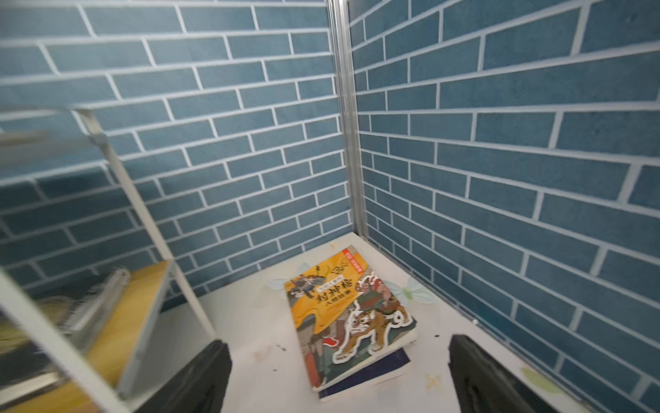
Q: how much further forward from the jaw tips to the colourful book at 354,323
In centimetres, please. A rough figure will do. Return JSON.
A: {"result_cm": 21}
Q: How far to the left or right of where the gripper is pointing is the colourful book at 354,323? In centimetres, please. A rough figure will do. Return JSON. Count left as positive.
A: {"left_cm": -3}
